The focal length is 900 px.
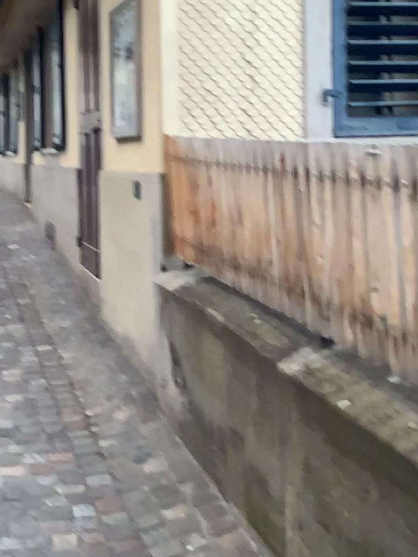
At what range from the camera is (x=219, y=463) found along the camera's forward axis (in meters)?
3.26

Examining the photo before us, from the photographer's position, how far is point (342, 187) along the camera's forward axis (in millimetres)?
2317

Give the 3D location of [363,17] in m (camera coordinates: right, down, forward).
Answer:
(0.74, -1.24, 4.19)

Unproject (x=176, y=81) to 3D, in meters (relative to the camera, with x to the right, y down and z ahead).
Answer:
(-0.15, -0.89, 3.99)

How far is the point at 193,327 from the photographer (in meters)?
3.43

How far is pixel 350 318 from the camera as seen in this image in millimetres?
2349

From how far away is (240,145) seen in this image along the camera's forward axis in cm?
294

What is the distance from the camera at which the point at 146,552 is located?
2.90m

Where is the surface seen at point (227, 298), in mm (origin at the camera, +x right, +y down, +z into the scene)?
(67, 68, 3283)

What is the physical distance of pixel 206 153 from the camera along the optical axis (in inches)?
124

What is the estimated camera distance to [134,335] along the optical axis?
183 inches

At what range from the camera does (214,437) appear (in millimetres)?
3300

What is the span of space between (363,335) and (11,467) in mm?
1746
